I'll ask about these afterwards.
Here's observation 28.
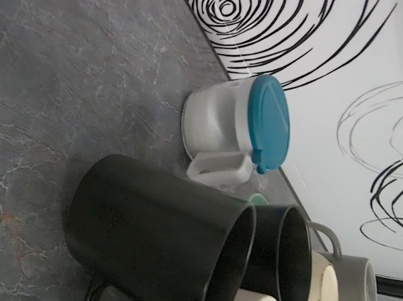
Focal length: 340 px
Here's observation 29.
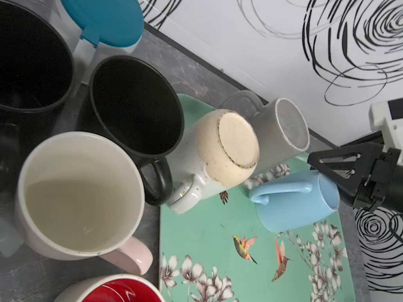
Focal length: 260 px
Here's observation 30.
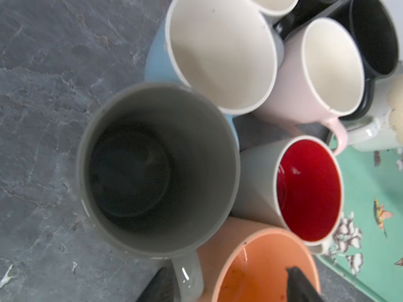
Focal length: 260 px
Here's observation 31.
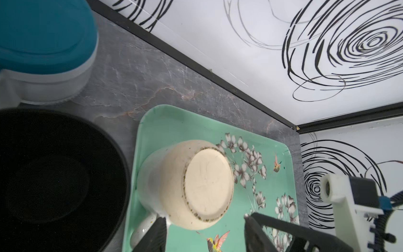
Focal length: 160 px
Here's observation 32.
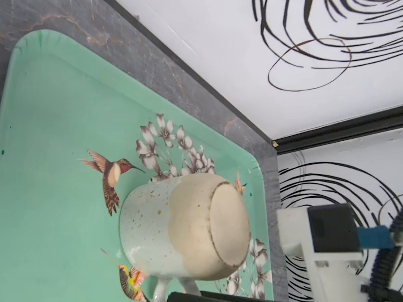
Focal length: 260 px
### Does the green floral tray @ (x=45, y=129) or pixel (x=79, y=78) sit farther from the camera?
pixel (x=79, y=78)

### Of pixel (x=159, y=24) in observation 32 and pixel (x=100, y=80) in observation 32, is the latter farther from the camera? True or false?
false

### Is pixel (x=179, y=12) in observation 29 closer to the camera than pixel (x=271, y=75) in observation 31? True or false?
false

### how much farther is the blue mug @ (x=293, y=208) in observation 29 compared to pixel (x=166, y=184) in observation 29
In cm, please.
15.3 centimeters

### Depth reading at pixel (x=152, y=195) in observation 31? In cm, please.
16.3 centimeters

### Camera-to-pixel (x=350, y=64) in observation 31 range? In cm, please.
34.0 centimeters

